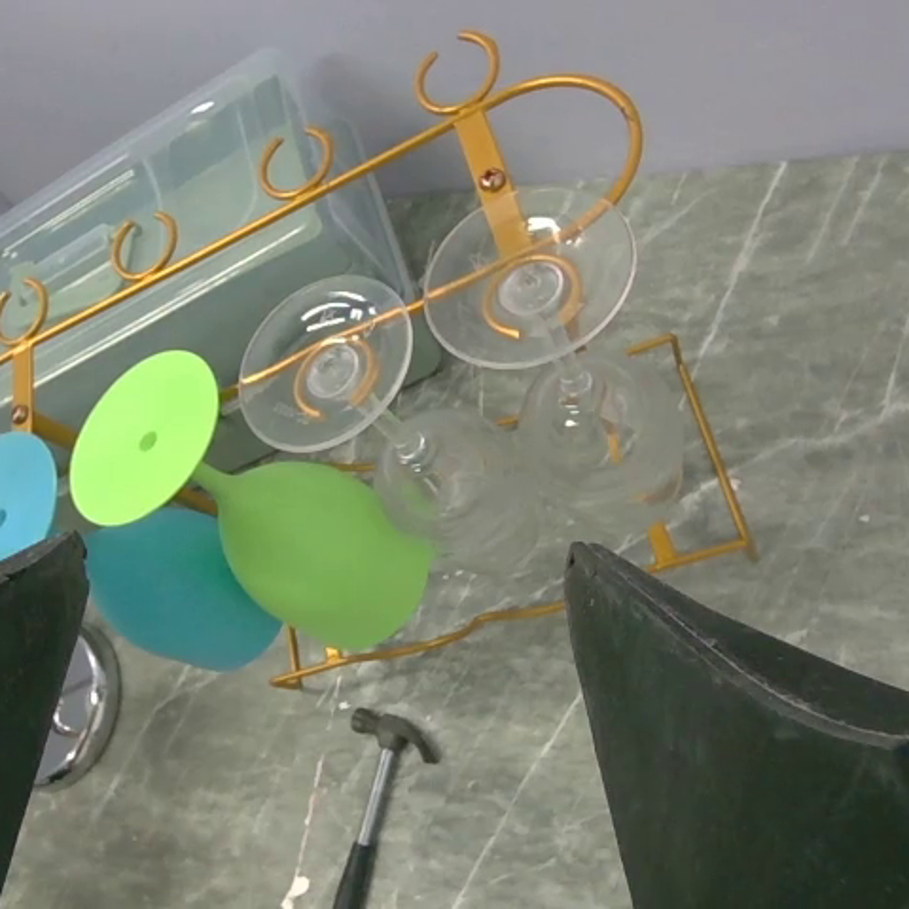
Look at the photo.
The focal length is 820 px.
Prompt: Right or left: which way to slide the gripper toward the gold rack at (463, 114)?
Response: right

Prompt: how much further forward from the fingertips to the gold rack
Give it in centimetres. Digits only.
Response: 22.3

